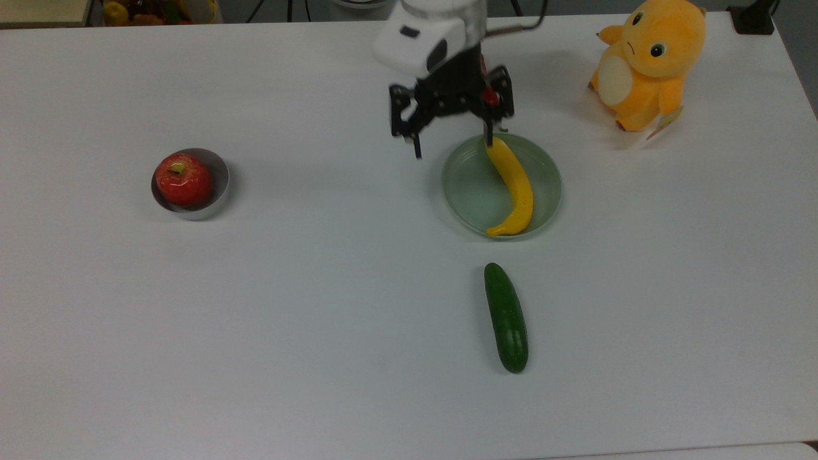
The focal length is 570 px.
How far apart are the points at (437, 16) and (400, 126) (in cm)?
16.4
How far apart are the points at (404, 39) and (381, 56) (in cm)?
2.9
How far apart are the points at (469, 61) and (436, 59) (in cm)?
6.1
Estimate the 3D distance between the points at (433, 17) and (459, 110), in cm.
14.8
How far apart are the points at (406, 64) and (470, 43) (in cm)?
7.7
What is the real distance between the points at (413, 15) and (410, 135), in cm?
16.7
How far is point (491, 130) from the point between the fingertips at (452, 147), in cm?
5.6
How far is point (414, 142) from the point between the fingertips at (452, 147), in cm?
5.6
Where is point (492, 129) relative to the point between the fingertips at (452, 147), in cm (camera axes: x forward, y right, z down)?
-2.4, 4.8, -1.9
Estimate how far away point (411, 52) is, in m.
0.546
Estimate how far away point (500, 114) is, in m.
0.699
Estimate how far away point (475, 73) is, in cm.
62.4
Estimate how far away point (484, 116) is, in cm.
69.2
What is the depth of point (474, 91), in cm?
66.2
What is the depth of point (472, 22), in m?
0.564
